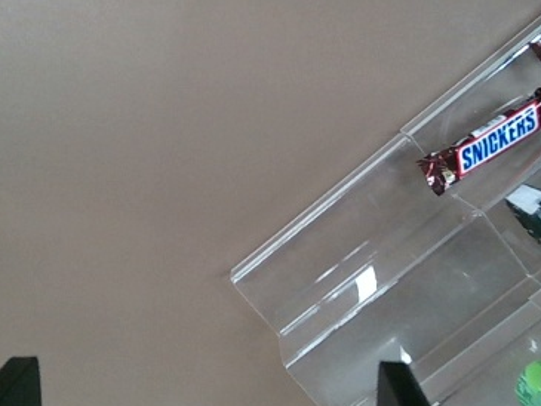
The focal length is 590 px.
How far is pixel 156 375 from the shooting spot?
0.649 meters

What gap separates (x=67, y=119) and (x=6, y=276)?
7.12 inches

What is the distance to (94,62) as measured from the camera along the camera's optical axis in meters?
0.583

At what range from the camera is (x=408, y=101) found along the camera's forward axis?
23.44 inches

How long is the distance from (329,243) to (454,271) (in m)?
0.134

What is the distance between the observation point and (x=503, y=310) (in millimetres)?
628

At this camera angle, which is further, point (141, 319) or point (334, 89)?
point (141, 319)

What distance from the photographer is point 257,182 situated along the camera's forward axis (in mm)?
610

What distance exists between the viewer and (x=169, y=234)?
0.618 meters

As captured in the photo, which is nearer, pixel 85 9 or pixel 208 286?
pixel 85 9

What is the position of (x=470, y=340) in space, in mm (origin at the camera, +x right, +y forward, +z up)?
(208, 632, -142)

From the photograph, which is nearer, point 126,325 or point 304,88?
point 304,88

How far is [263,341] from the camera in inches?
25.24

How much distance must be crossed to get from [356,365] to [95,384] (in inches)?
11.07

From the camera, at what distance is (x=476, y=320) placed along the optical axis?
631mm

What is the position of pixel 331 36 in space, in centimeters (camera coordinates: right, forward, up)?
(6.1, 58.0, 16.7)

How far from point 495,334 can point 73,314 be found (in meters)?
0.444

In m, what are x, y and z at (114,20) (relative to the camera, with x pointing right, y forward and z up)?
(-0.156, 0.574, 0.183)

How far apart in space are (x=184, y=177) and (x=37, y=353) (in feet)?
0.821

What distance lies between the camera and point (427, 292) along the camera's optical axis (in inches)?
24.75

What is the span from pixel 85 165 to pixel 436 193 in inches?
13.90
